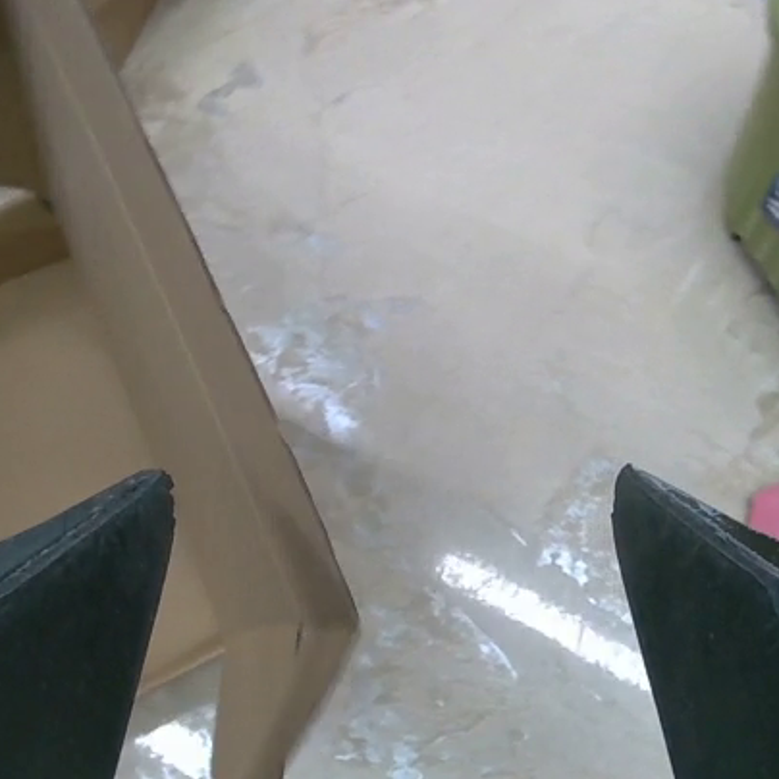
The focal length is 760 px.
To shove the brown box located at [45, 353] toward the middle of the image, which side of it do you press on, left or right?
left

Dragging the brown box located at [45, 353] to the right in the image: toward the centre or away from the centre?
toward the centre

